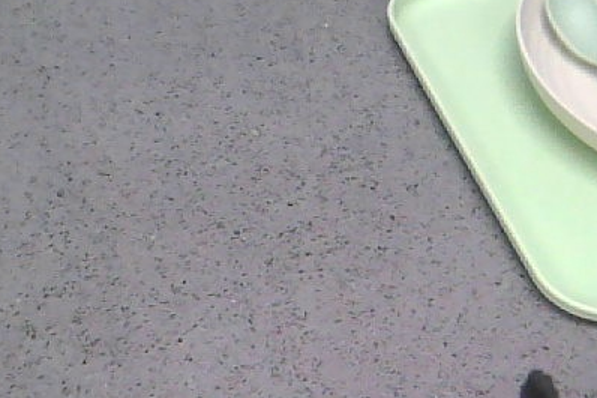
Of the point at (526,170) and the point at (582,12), the point at (526,170) is lower.
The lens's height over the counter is 0.281 m.
